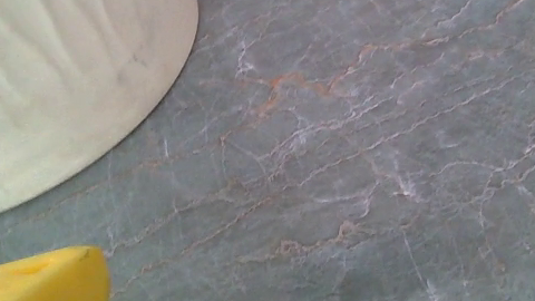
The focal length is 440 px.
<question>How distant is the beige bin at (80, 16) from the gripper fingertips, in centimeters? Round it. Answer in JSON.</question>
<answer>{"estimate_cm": 12}</answer>
